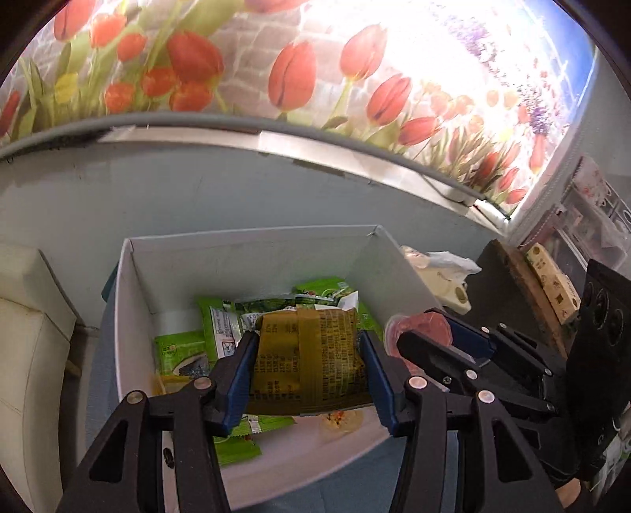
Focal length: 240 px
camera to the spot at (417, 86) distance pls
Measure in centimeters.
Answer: It's about 25.9 centimeters away.
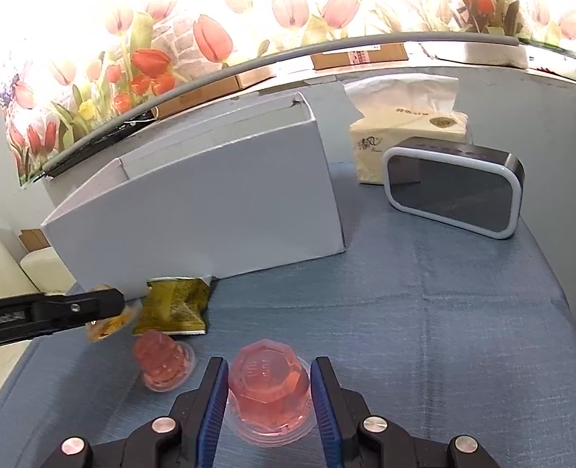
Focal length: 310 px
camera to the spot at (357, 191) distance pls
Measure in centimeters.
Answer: It's about 36.4 centimeters away.
